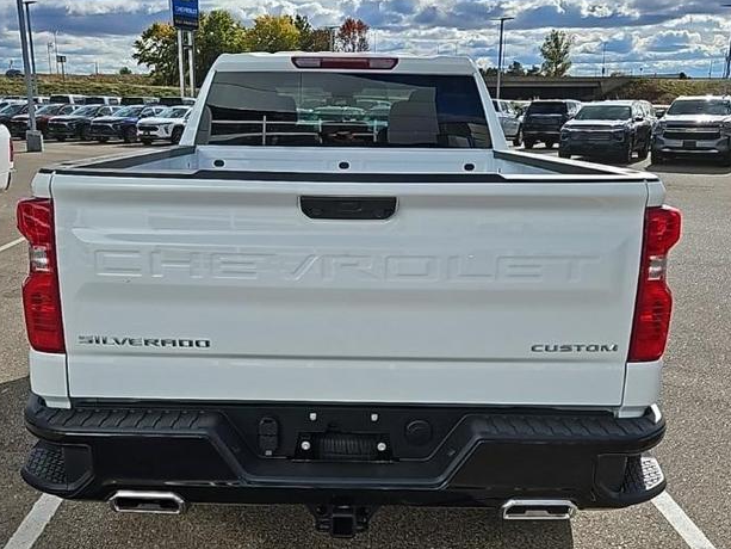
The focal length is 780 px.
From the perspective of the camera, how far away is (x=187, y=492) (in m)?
2.63

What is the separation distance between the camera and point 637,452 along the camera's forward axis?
2.62 metres

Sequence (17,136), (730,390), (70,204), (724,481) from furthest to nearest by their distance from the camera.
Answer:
(17,136)
(730,390)
(724,481)
(70,204)

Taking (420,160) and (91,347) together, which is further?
(420,160)

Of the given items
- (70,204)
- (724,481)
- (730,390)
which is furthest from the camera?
(730,390)

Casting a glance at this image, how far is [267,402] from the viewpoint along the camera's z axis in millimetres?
2630

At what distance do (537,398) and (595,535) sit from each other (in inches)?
49.3

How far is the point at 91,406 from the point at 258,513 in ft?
4.10

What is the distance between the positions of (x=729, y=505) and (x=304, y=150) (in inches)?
115

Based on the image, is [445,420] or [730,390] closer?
[445,420]

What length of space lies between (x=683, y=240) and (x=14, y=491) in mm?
9440

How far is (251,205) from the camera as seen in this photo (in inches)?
97.2

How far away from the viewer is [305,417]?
264cm

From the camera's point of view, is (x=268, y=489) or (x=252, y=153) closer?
(x=268, y=489)

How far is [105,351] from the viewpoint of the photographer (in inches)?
101

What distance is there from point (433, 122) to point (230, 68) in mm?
1300

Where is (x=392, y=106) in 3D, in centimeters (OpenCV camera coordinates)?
(17, -103, 479)

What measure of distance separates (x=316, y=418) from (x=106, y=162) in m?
1.41

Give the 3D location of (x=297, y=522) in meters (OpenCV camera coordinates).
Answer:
(-0.31, 1.13, 3.53)

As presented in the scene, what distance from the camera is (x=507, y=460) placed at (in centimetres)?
259

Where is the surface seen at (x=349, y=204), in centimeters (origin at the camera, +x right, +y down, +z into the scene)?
(-5, -22, 251)

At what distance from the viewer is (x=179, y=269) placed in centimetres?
250

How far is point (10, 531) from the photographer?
3.38 meters
